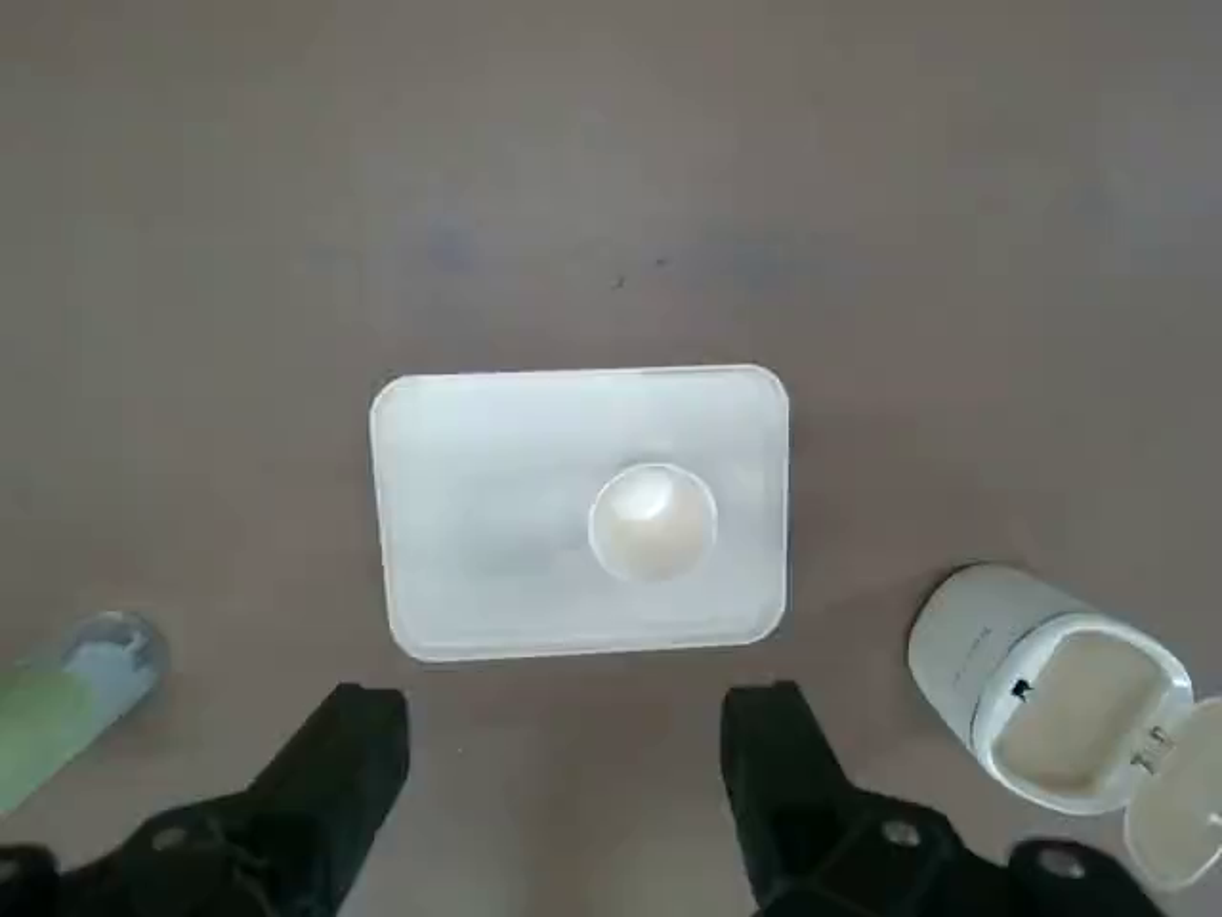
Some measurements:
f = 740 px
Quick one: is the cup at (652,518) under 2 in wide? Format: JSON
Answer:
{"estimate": false}
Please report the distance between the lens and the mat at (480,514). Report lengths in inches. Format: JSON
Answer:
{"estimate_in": 21.7}
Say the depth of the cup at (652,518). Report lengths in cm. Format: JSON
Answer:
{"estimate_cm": 56.0}
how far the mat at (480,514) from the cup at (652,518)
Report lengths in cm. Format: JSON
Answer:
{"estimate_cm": 12.9}
